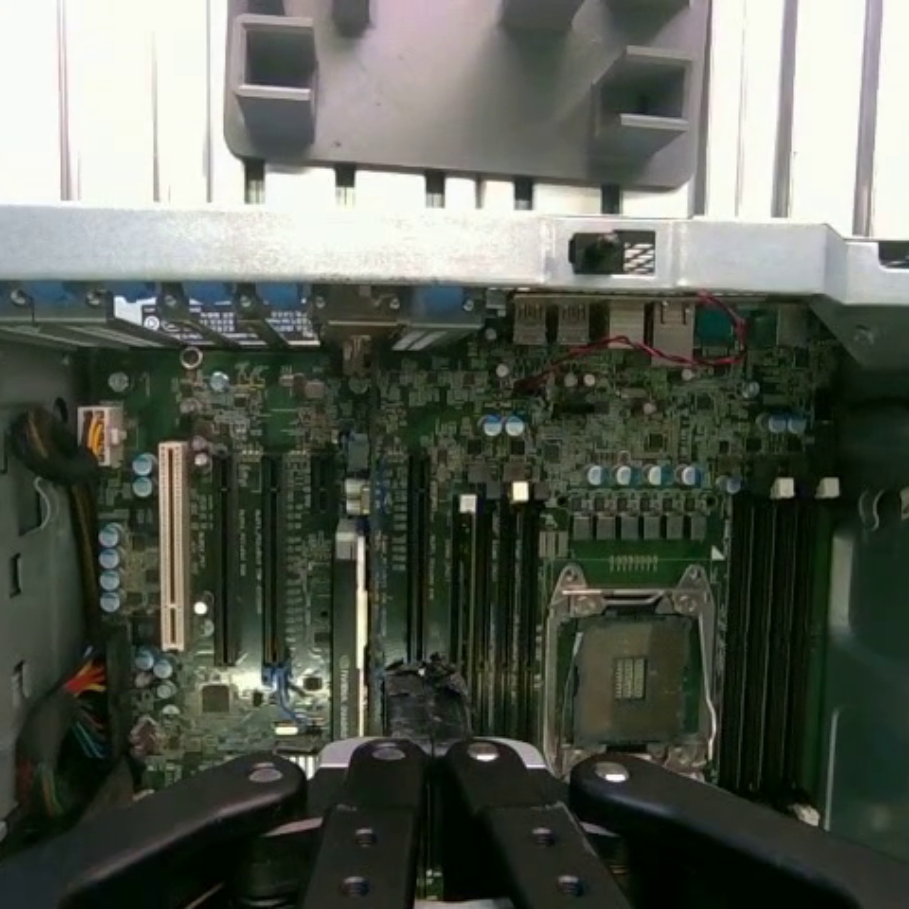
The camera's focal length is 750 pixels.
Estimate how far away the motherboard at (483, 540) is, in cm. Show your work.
Actual size: about 30.7 cm
Opposite edges: (103, 547), (811, 535)
Apparent size = sqrt((811 - 103)^2 + (547 - 535)^2) = 708 px
Depth = focal length * actual size / apparent size = 750 * 30.7 / 708 = 32.5 cm
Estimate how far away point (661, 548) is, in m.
0.327
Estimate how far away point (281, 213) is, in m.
0.162
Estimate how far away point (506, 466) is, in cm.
31.9
